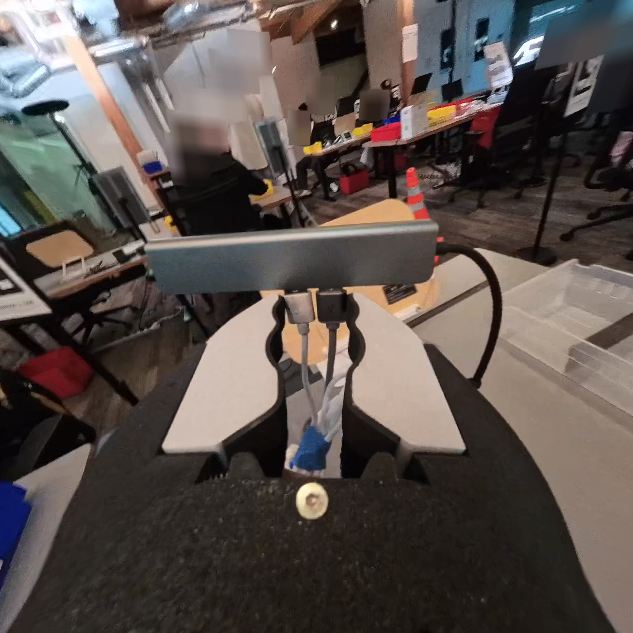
Question: Say whether point (456, 94) sits closer to the lens than the silver plug @ (299, 306) does. Return a boolean.
Answer: false

Question: I'd like the distance from the camera to the grey bench @ (580, 475). Tell me briefly.
Answer: The depth of the grey bench @ (580, 475) is 14.4in.

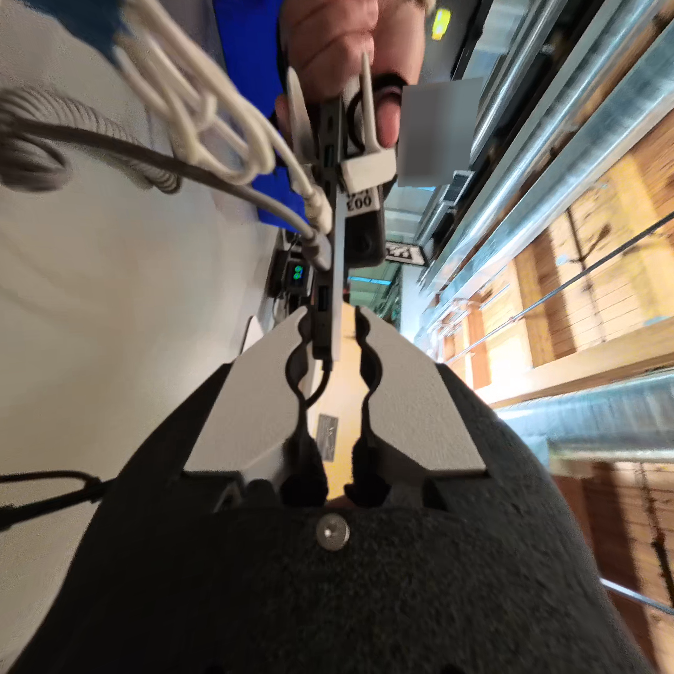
Question: Say whether point (618, 182) sits closer to the lens than point (653, 637) does. Return a boolean.
Answer: false

Question: I'd like the distance from the camera to point (650, 493). Tell me briefly.
Answer: The depth of point (650, 493) is 85.9in.

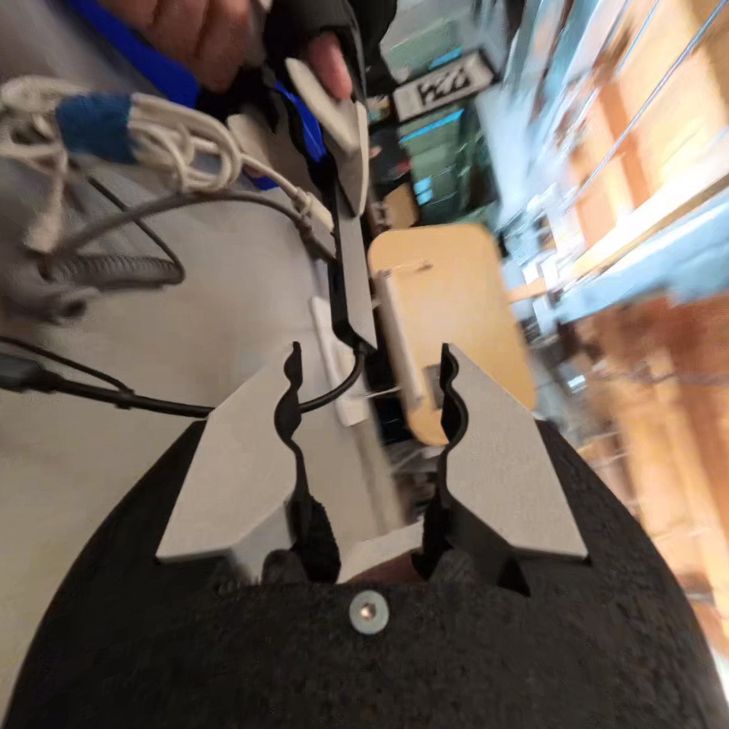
Question: Say whether the long dark hub @ (353, 277) sits closer to the lens than point (621, 234) does. Return a boolean.
Answer: true

Question: I'd like the distance from the camera to the tan rounded board @ (451, 308). Tell me briefly.
Answer: The depth of the tan rounded board @ (451, 308) is 21.6in.

